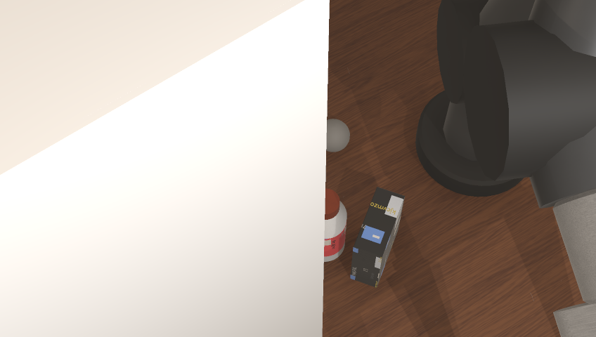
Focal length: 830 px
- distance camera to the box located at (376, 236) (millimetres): 854
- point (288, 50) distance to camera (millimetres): 415
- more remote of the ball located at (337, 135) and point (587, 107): ball located at (337, 135)
